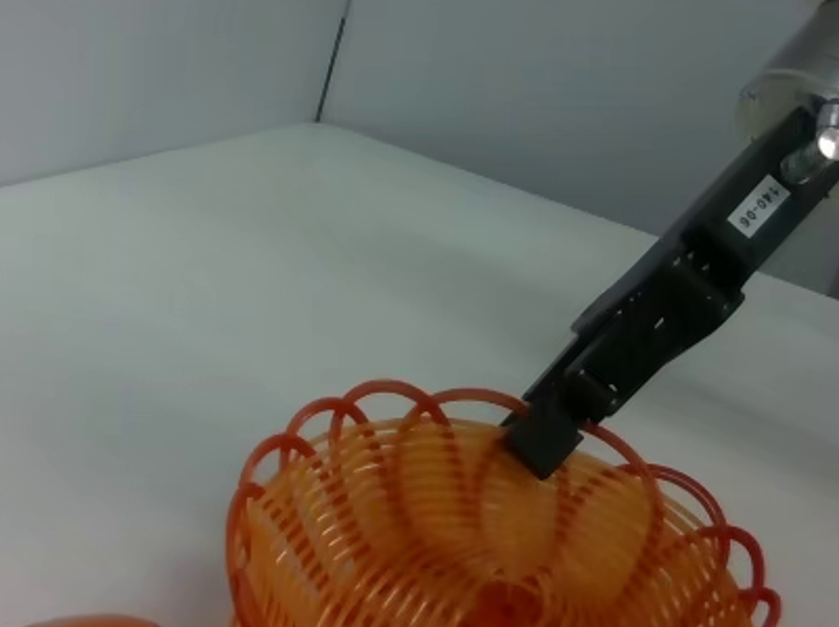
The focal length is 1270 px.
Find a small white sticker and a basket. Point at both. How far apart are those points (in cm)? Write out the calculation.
Small white sticker: at (762, 203), depth ≈ 37.0 cm
Basket: at (446, 611), depth ≈ 34.9 cm
Difference in the image plane ≈ 14.7 cm
Depth difference = 37.0 - 34.9 = 2.1 cm
Distance = √(difference in the image plane² + depth difference²) = √(14.7² + 2.1²) = 14.8 cm
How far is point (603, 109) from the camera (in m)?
0.832
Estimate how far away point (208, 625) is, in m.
0.342
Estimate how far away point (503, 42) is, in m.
0.851
